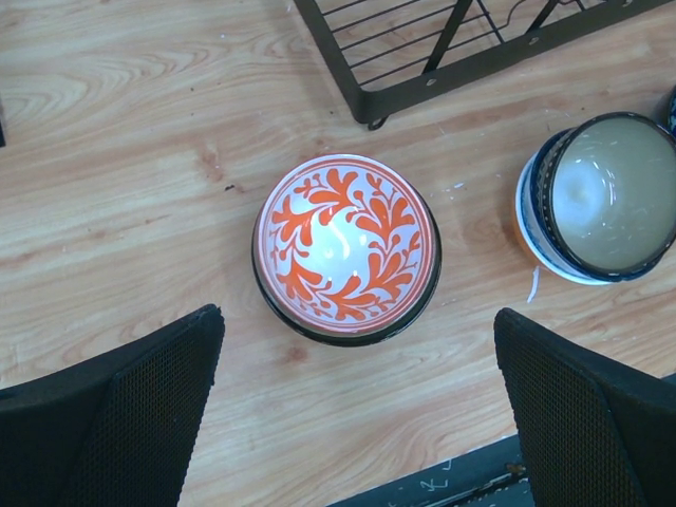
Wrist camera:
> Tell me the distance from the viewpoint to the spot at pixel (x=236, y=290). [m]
0.365
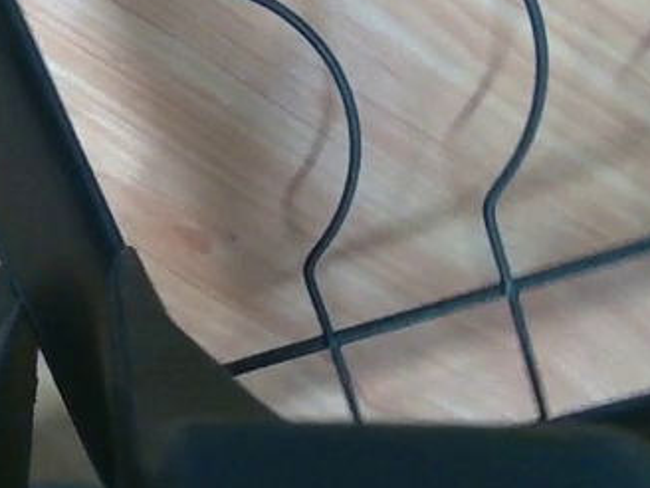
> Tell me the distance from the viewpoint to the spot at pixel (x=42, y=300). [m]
0.117
